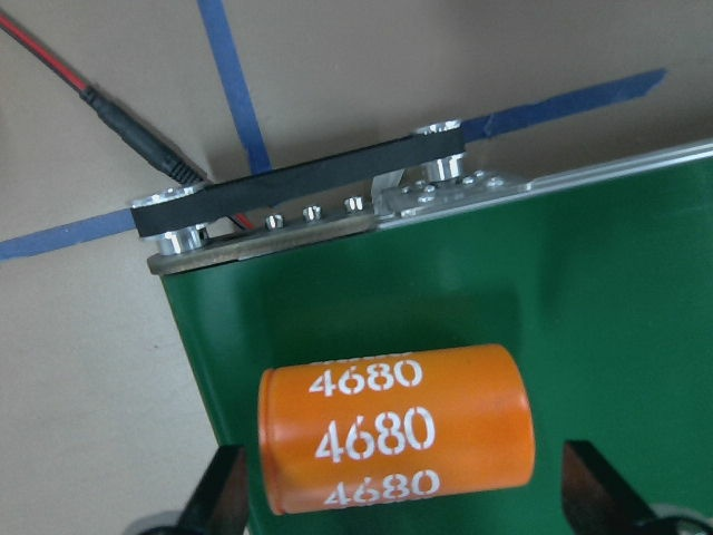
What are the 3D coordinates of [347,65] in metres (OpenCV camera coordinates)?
(-0.005, -0.090, 0.227)

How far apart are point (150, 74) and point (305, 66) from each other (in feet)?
0.221

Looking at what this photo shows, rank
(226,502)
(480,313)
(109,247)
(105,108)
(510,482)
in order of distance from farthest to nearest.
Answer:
(109,247) > (105,108) > (480,313) > (510,482) > (226,502)

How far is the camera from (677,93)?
23.6cm

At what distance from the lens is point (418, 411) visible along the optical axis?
156 mm

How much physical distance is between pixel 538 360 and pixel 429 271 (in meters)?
0.056

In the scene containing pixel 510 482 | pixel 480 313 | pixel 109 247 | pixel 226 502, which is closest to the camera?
pixel 226 502

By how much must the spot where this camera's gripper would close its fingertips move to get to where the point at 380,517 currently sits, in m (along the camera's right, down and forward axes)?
(-0.004, 0.042, 0.047)

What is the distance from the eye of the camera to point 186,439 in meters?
0.276

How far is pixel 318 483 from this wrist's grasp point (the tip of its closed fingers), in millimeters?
26

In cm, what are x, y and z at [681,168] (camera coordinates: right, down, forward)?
(11.0, -3.4, 17.6)

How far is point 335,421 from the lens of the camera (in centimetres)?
15.4

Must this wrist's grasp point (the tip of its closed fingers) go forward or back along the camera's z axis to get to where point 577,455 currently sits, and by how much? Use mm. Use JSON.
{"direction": "back", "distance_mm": 26}

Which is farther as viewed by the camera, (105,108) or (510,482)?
(105,108)

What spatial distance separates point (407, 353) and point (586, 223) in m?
0.077

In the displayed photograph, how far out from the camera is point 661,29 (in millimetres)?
228

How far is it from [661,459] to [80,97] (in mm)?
286

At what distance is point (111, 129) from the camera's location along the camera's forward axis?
231mm

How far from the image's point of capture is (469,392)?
15.9cm

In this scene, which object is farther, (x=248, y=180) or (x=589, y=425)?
(x=589, y=425)

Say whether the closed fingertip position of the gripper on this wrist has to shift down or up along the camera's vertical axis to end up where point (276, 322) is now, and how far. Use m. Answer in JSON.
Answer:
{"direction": "up", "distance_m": 0.039}

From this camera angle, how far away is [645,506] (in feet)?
0.364

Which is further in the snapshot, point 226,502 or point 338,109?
point 338,109

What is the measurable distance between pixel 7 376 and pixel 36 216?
0.285 feet

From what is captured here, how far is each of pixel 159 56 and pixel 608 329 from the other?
0.704ft

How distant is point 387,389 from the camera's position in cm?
15.9

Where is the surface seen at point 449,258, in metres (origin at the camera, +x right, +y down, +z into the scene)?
(0.031, -0.004, 0.180)
